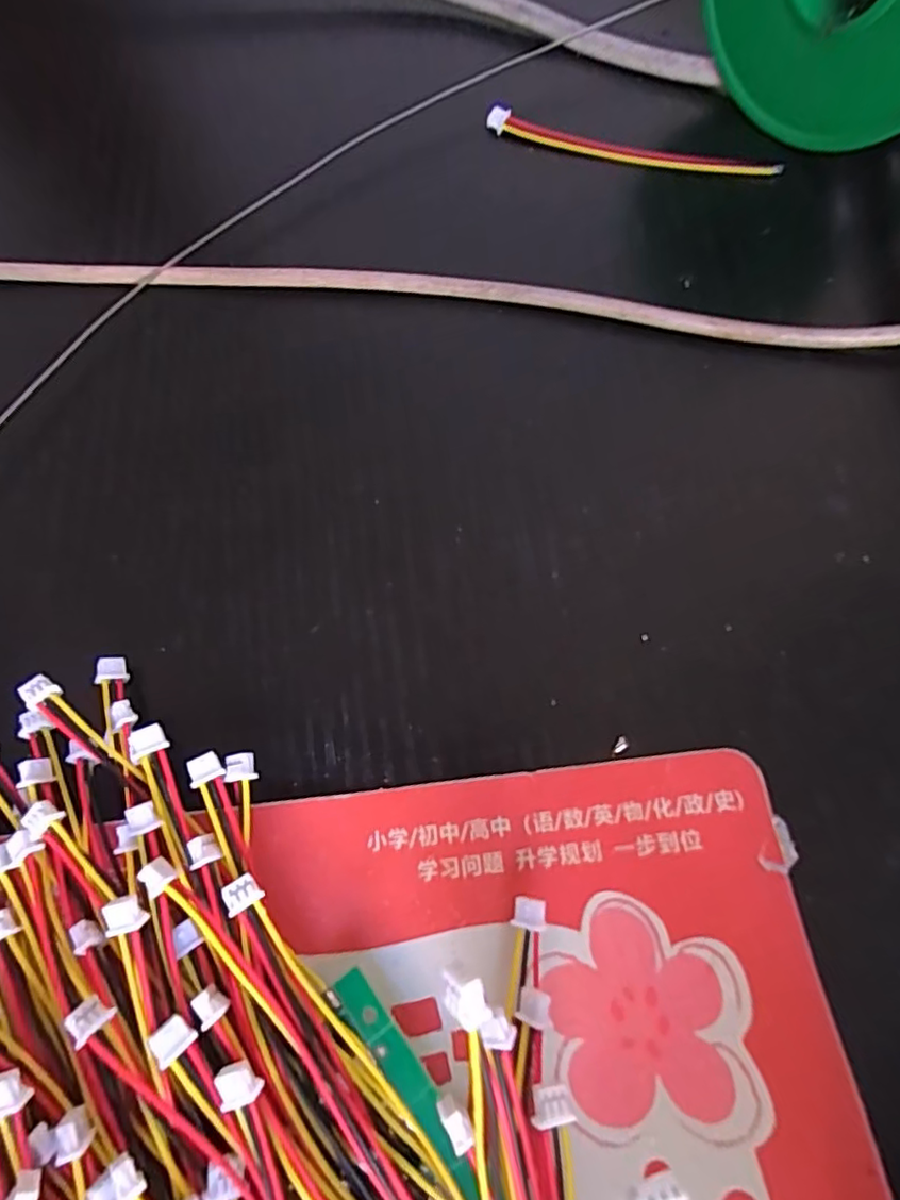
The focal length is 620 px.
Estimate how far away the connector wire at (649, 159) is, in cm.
15.8
